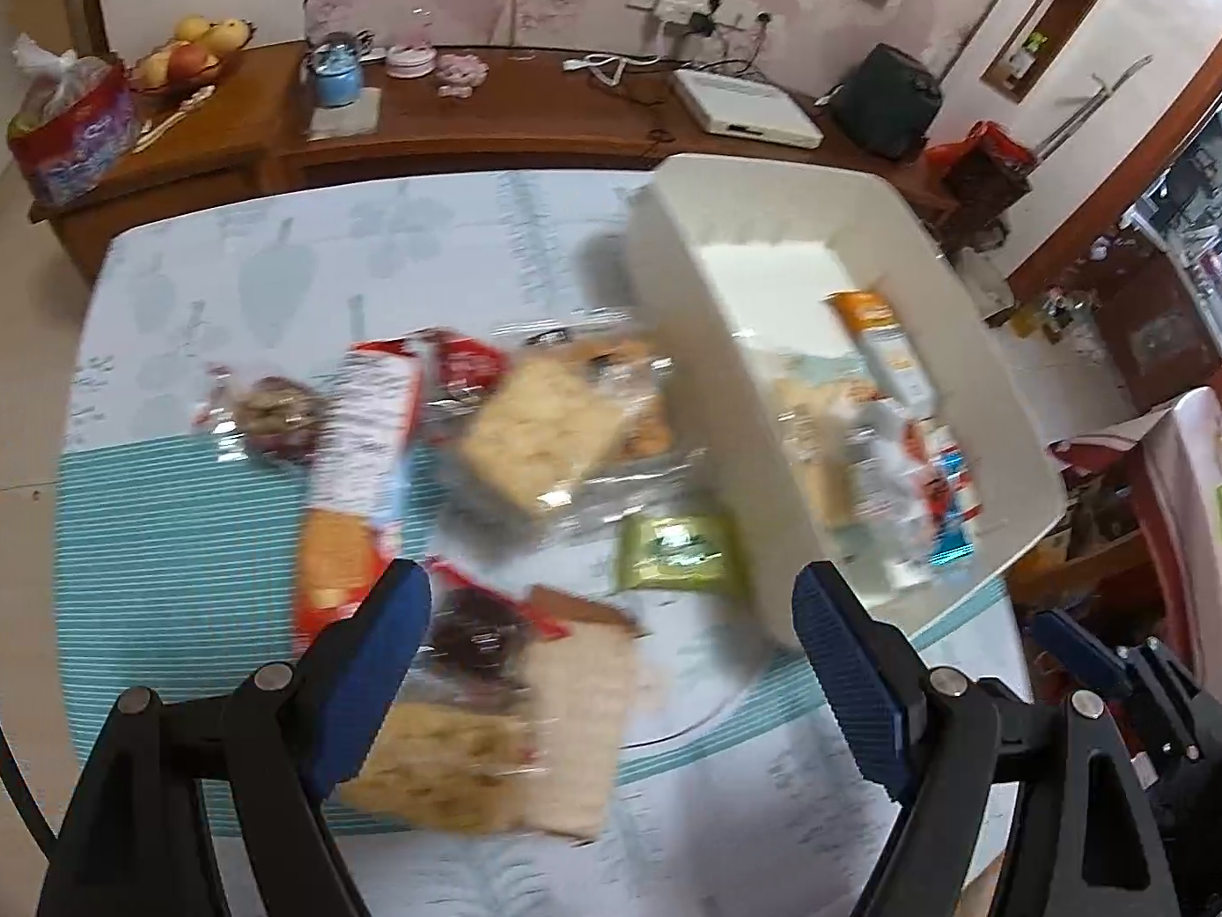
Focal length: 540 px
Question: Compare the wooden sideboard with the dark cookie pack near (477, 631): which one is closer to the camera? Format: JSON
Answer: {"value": "dark cookie pack"}

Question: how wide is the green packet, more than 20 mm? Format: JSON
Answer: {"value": true}

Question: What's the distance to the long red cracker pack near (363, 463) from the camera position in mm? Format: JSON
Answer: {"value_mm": 221}

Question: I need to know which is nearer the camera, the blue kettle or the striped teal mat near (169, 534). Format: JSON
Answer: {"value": "striped teal mat"}

